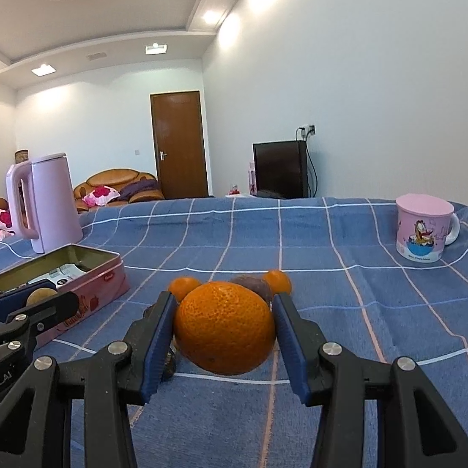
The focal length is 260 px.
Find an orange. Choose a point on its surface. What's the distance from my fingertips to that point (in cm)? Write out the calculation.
Where the fingertips would meet: pixel (224, 302), depth ≈ 12.9 cm
Orange: pixel (225, 327), depth ≈ 9.5 cm
Forward = object depth - fingertip depth = 9.5 - 12.9 = -3.4 cm
Right of the fingertips ≈ 0.0 cm
Down from the fingertips ≈ 0.1 cm
Straight-line distance = sqrt(forward^2 + right^2 + down^2) = sqrt((-3.4)^2 + 0.0^2 + 0.1^2) = 3.4 cm
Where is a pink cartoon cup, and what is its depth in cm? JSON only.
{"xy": [427, 220], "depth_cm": 28.1}
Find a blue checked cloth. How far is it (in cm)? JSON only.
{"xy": [251, 423], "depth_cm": 13.2}
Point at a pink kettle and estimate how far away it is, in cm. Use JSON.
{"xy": [53, 226], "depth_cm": 49.1}
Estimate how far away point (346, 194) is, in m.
1.428
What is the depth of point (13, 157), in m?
3.301
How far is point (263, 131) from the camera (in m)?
2.343
